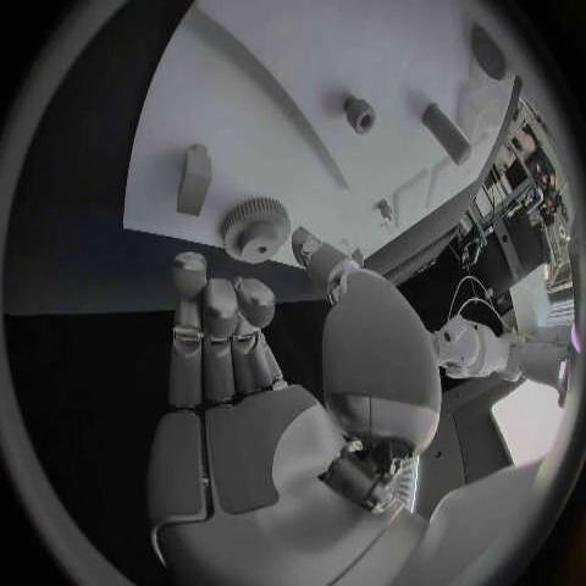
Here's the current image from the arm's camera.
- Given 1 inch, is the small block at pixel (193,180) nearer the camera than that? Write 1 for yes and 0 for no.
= 0
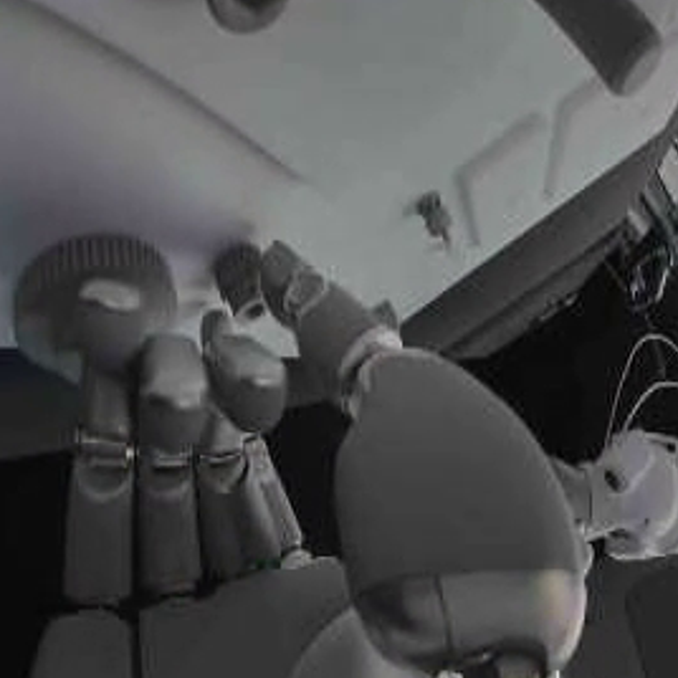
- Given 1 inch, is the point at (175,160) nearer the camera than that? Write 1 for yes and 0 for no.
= 0
